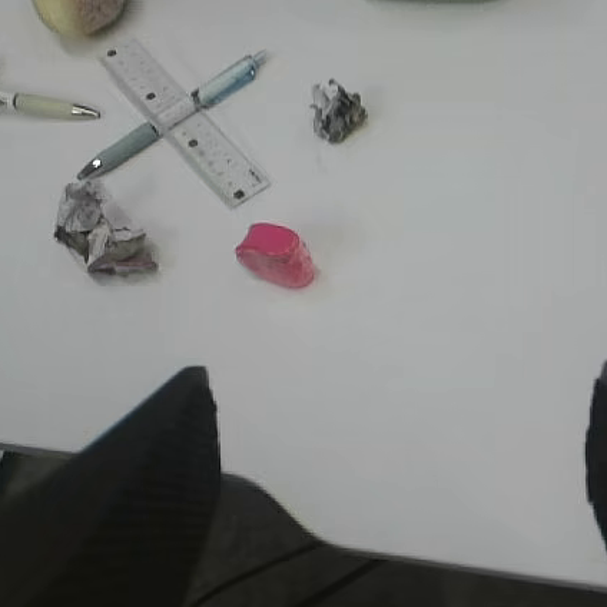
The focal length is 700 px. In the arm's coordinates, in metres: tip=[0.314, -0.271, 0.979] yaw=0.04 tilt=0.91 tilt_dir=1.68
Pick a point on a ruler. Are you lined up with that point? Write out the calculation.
Ruler: at (229, 173)
Spot straight below the gripper: (435, 516)
Gap right in the image ≈ -0.120 m
Gap up in the image ≈ 0.201 m
Image right, in the arm's axes = (cos(yaw), sin(yaw)) = (cos(0.04), sin(0.04)) = (0.999, 0.040)
Image up, in the arm's axes = (-sin(yaw), cos(yaw)) = (-0.040, 0.999)
Move = gap right * image right + gap up * image up = -0.120 * (0.999, 0.040) + 0.201 * (-0.040, 0.999) = (-0.128, 0.196) m
Goal = tip + move = (0.314, -0.271) + (-0.128, 0.196) = (0.186, -0.075) m
Distance to move = sqrt((-0.128)^2 + 0.196^2) = 0.234 m
Lined up (within 0.02 m)? 0.234 >= 0.02, so no
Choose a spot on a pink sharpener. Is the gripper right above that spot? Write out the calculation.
Pink sharpener: at (271, 252)
Spot straight below the gripper: (435, 516)
Gap right in the image ≈ -0.079 m
Gap up in the image ≈ 0.124 m
Image right, in the arm's axes = (cos(yaw), sin(yaw)) = (cos(0.04), sin(0.04)) = (0.999, 0.040)
Image up, in the arm's axes = (-sin(yaw), cos(yaw)) = (-0.040, 0.999)
Move = gap right * image right + gap up * image up = -0.079 * (0.999, 0.040) + 0.124 * (-0.040, 0.999) = (-0.084, 0.121) m
Goal = tip + move = (0.314, -0.271) + (-0.084, 0.121) = (0.230, -0.150) m
Distance to move = sqrt((-0.084)^2 + 0.121^2) = 0.147 m
Lined up (within 0.02 m)? 0.147 >= 0.02, so no
